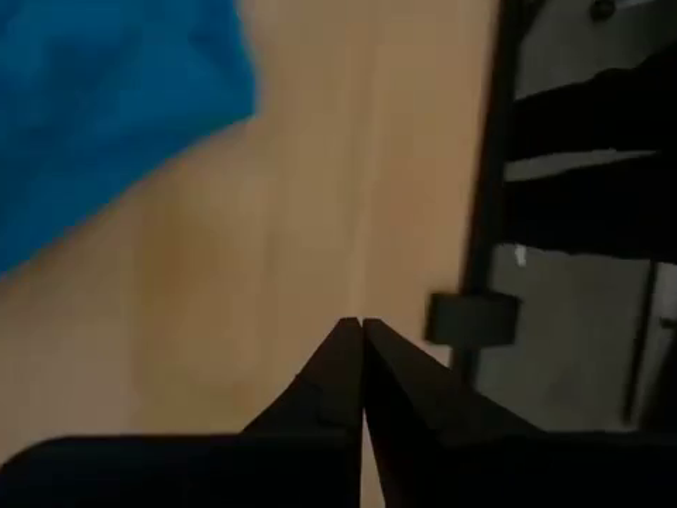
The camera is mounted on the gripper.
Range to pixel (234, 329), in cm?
Approximately 17.1 cm
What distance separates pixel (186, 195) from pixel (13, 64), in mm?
Approximately 60 mm
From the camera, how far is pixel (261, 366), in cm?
Approximately 17.8 cm
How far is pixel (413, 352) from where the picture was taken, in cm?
Approximately 8.4 cm
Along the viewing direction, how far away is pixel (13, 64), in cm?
Approximately 12.5 cm
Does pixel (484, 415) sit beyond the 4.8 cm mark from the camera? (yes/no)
Yes
